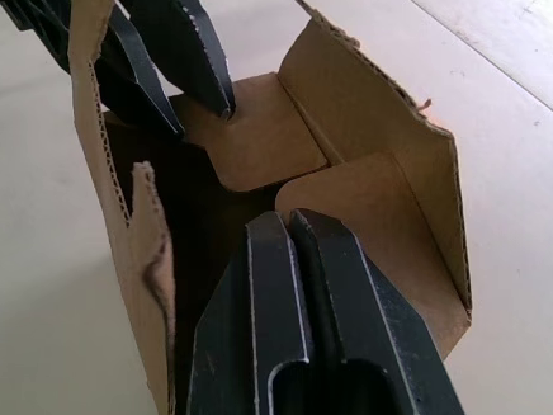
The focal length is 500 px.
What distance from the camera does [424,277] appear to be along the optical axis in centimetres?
10.4

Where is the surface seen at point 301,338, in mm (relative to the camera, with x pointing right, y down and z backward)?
(3, 16, -62)

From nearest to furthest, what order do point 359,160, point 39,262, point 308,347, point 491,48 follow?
1. point 308,347
2. point 359,160
3. point 39,262
4. point 491,48

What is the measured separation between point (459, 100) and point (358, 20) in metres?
0.08

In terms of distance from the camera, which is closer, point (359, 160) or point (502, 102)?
point (359, 160)

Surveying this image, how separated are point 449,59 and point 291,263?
0.23 meters

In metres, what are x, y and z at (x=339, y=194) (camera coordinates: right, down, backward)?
(0.014, -0.003, -0.112)

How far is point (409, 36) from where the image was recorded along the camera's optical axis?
0.28 meters

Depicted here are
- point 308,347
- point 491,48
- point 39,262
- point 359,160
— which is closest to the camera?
point 308,347

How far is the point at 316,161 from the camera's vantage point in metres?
0.14

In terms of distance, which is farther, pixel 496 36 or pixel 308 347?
pixel 496 36

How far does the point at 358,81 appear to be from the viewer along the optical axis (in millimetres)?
128

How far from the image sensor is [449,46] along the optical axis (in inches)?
10.78

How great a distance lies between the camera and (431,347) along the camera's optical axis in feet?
0.21

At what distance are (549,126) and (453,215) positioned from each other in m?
0.16

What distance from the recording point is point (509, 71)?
26.0 cm

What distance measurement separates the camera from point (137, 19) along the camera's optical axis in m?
0.16

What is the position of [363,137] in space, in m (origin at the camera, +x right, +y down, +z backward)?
(0.022, -0.018, -0.130)

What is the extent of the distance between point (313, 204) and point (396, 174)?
0.079ft

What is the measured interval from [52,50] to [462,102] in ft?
0.61

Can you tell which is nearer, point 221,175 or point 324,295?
point 324,295

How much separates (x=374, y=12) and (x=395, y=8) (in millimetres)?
13

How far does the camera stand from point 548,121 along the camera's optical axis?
0.778 feet
